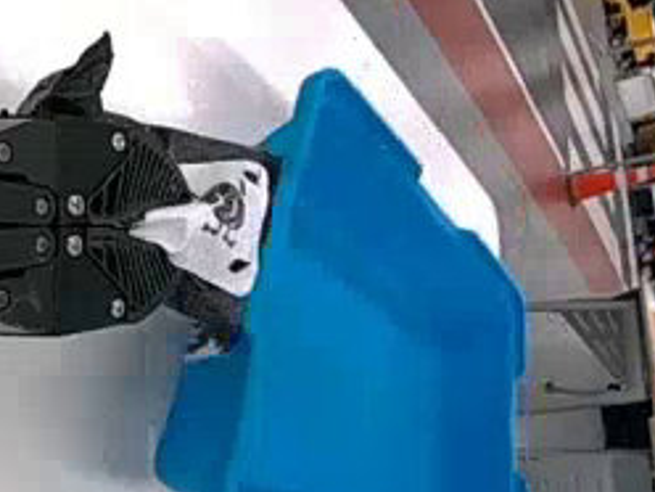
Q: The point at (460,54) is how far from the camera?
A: 298.5 cm
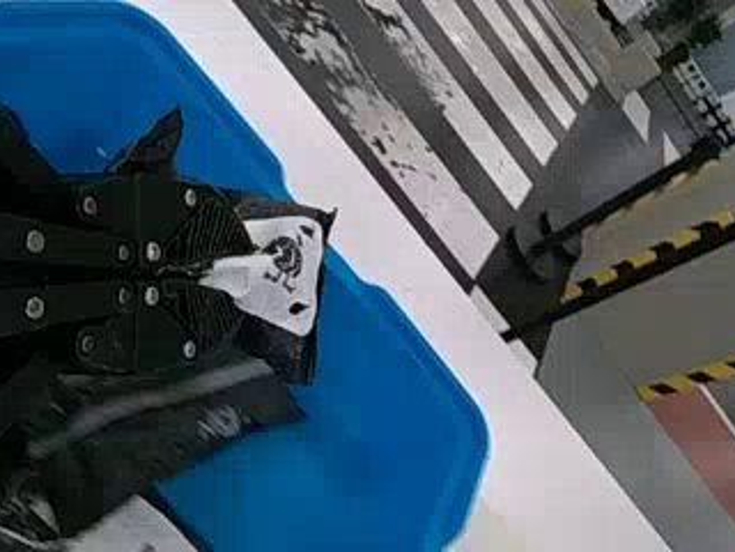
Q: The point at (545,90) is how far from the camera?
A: 379.9 cm
